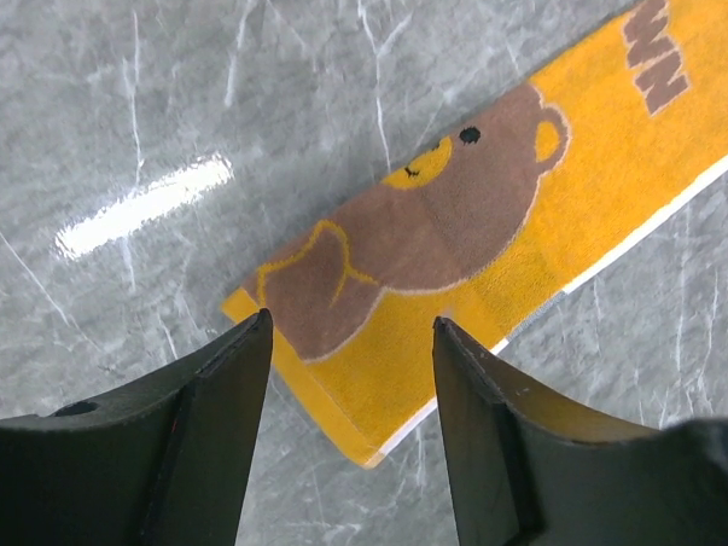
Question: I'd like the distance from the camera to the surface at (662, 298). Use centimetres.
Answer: 31.8 centimetres

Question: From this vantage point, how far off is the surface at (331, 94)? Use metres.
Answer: 0.247 metres

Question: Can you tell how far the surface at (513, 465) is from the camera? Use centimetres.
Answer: 6.5 centimetres

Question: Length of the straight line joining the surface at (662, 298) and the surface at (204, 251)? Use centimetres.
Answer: 29.7 centimetres

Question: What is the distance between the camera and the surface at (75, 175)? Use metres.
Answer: 0.224 metres

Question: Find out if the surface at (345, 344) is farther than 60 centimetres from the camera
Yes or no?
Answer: No

